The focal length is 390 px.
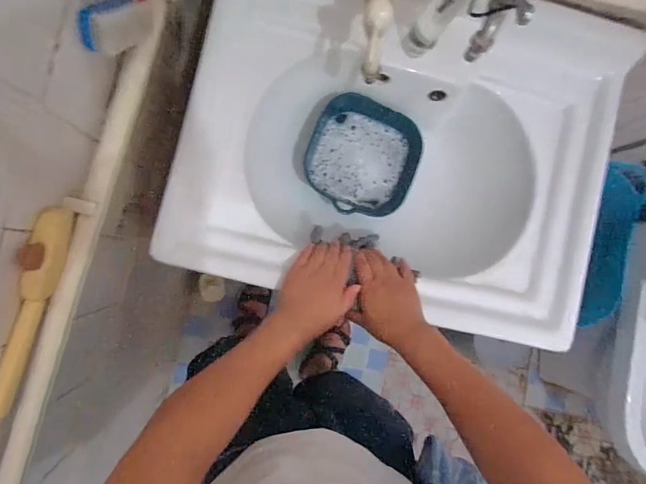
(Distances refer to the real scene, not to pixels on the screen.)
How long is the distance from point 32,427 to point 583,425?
5.355ft

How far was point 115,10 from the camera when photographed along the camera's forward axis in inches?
14.13

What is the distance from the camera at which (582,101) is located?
23.84 inches

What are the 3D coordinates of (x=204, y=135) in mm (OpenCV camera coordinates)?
(-163, -147, 521)

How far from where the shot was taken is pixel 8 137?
296 millimetres

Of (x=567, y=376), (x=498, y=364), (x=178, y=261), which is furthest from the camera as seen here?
(x=498, y=364)

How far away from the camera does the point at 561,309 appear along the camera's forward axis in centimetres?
58.7

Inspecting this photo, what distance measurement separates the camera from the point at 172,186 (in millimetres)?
508

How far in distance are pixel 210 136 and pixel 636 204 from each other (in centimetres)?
116.9

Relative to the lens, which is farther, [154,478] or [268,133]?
[268,133]

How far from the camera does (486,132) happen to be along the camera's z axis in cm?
62.7

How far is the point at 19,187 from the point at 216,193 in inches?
9.61

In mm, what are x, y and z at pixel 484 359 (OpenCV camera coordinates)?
(595, 434, 1516)

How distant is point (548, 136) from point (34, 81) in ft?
2.19

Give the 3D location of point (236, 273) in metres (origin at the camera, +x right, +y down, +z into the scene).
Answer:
(-0.121, 0.043, 0.536)

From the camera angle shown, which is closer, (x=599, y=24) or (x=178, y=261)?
(x=178, y=261)

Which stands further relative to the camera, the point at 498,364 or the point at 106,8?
the point at 498,364

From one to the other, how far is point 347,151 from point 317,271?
0.26m

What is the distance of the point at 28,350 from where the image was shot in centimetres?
36.8

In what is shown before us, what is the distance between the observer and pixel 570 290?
1.932 feet

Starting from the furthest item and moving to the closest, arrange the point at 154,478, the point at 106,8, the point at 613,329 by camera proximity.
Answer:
the point at 613,329, the point at 106,8, the point at 154,478

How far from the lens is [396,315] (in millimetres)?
499

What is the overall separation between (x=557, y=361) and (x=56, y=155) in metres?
1.54
